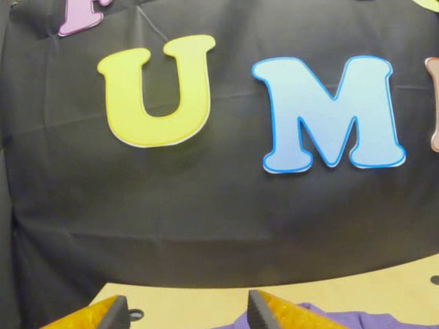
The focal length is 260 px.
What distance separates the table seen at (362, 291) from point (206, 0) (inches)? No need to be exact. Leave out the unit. 43
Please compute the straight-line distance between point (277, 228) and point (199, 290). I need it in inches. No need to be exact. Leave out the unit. 12
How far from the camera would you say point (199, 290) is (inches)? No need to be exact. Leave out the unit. 25
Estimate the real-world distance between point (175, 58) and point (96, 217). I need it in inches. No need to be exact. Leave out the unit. 24
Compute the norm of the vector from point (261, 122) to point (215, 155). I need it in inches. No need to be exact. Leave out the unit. 6
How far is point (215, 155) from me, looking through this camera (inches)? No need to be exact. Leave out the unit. 26
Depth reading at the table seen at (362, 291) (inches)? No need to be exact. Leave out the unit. 22
